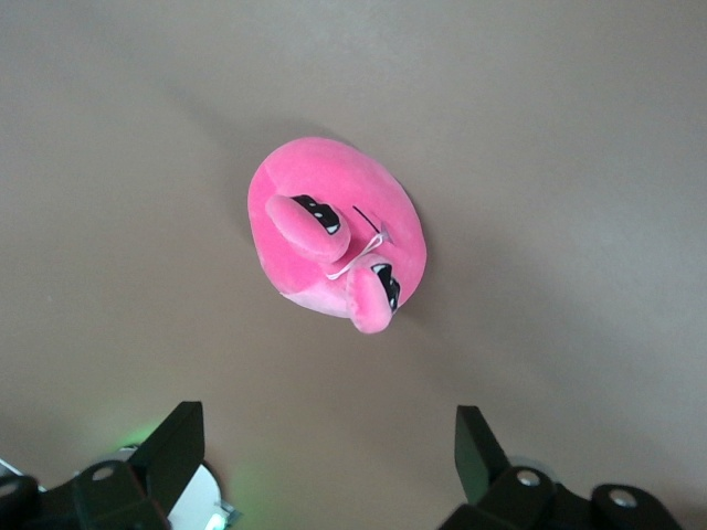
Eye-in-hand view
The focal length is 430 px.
Relative to the ear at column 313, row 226, is the gripper positioned on the left or the right in this image?
Right.

From the gripper's fingertips, is the pink toy farther than 90 mm away in a straight line? (Y/N)
Y.

